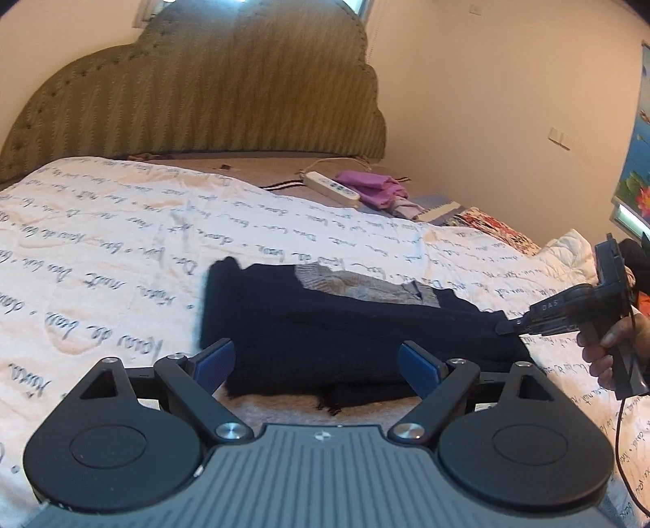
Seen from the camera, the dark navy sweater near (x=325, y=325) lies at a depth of 27 cm.
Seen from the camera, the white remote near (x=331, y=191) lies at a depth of 83 cm.
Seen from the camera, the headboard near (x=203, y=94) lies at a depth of 76 cm.
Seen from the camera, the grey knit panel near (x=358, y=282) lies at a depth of 38 cm.
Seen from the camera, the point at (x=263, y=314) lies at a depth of 26 cm.
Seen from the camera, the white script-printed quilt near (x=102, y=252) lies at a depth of 27 cm.
